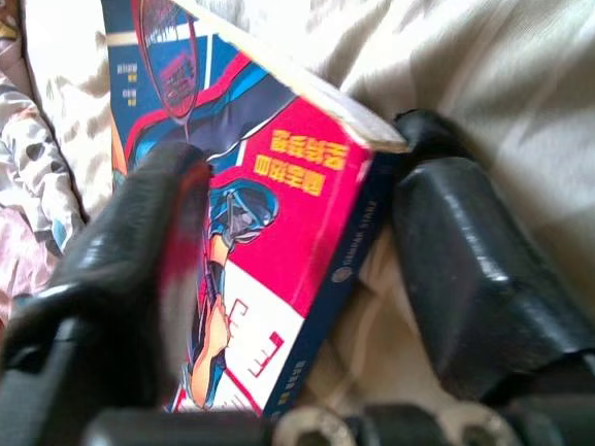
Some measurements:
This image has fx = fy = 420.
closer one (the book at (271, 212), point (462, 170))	point (462, 170)
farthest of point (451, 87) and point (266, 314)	point (266, 314)
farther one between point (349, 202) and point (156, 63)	point (156, 63)
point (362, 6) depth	10 cm
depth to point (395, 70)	9 cm
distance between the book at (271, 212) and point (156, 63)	9 cm
